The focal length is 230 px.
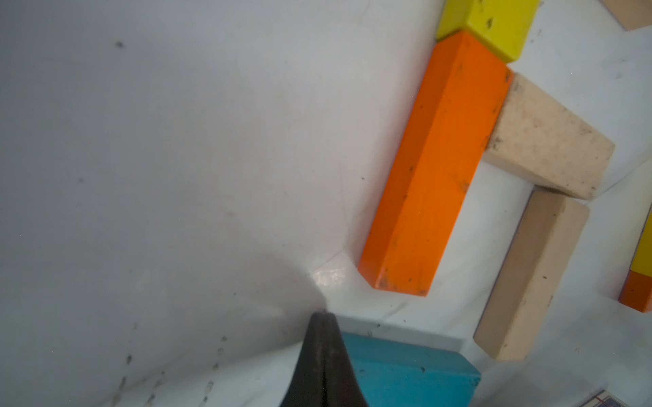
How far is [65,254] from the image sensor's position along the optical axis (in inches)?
2.50

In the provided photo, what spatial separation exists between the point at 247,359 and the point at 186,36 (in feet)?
0.34

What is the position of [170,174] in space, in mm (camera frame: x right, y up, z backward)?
(-45, 7, -67)

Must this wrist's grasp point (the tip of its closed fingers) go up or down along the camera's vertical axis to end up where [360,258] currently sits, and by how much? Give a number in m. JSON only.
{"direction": "up", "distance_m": 0.027}

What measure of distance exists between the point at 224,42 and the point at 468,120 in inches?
3.27

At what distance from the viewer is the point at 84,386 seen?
72 mm

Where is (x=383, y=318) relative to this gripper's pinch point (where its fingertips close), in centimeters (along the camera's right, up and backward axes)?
(2.8, -0.3, -1.3)

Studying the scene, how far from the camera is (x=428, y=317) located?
118 millimetres

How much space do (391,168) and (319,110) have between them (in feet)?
0.12

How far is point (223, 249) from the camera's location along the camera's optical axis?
0.08 meters

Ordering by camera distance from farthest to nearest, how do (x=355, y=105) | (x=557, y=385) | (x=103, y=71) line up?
(x=557, y=385) → (x=355, y=105) → (x=103, y=71)

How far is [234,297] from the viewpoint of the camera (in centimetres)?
8.2

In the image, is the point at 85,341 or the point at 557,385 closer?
the point at 85,341

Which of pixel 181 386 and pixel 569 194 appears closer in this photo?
pixel 181 386

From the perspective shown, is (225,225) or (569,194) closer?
(225,225)

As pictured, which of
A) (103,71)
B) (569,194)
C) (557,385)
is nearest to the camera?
(103,71)

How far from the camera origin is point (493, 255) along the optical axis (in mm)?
124

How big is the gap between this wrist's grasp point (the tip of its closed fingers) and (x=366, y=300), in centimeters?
2.2

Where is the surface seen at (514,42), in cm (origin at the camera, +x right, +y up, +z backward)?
(6.8, 5.2, -8.1)

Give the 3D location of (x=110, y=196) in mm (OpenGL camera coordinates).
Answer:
(-59, 0, -64)

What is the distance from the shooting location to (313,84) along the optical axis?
2.93 inches

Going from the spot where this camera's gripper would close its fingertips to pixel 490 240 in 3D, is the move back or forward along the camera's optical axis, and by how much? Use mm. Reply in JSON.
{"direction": "forward", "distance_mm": 26}

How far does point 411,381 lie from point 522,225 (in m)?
0.10

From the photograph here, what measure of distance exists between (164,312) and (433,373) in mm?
114

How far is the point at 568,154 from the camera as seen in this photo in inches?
4.15

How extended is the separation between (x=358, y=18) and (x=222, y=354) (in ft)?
0.40

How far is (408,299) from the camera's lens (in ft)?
0.36
